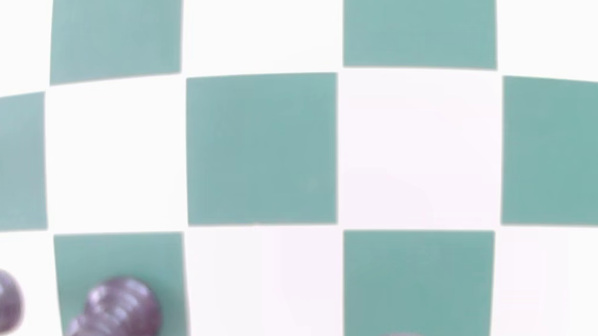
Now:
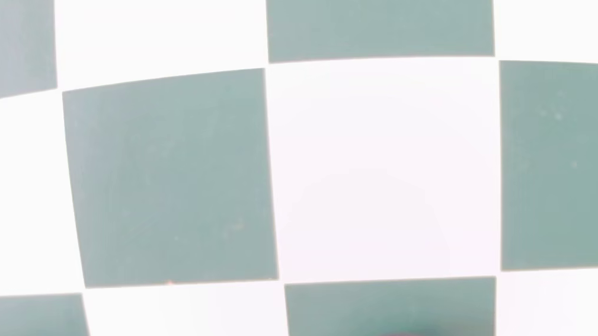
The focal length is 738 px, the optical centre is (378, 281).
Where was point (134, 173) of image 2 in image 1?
[235, 142]
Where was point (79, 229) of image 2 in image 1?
[188, 181]
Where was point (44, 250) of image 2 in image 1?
[156, 197]
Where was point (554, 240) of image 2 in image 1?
[538, 205]
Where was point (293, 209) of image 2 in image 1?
[352, 174]
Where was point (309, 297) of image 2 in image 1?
[360, 240]
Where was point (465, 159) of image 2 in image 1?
[475, 143]
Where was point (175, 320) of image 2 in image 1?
[256, 254]
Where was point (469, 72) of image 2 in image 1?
[480, 82]
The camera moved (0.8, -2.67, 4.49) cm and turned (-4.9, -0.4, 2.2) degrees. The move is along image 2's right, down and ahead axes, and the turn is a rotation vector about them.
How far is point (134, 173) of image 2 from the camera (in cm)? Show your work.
In image 1: (235, 142)
Lens distortion: too large to triangulate
Depth by eye ≈ 11.7 cm
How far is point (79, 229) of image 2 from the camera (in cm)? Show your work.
In image 1: (188, 181)
Lens distortion: too large to triangulate
Depth by eye ≈ 12.0 cm
